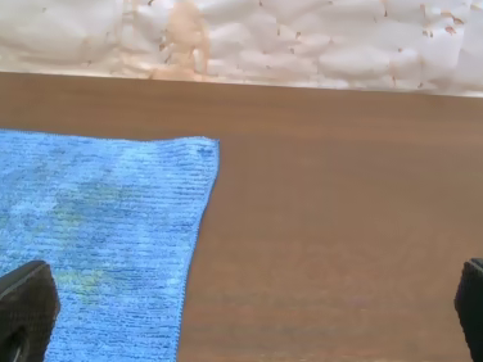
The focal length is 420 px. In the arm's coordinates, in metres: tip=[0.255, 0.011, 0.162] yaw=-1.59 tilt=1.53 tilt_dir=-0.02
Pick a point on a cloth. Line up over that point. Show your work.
Cloth: pixel (89, 203)
Going straight down, the gripper lands: below the picture
Offset right in the picture ≈ -0.147 m
Offset up in the picture ≈ 0.217 m
Picture right, in the arm's axes = (cos(yaw), sin(yaw)) = (cos(-1.59), sin(-1.59)) = (-0.019, -1.000)
Picture up, in the arm's axes = (-sin(yaw), cos(yaw)) = (1.000, -0.019)
Move = offset right * picture right + offset up * picture up = -0.147 * (-0.019, -1.000) + 0.217 * (1.000, -0.019) = (0.220, 0.143) m
Target = tip + move = (0.255, 0.011) + (0.220, 0.143) = (0.475, 0.154) m
Length of the move = sqrt(0.220^2 + 0.143^2) = 0.262 m
Lined up before the move (within 0.02 m)? 0.262 >= 0.02, so no
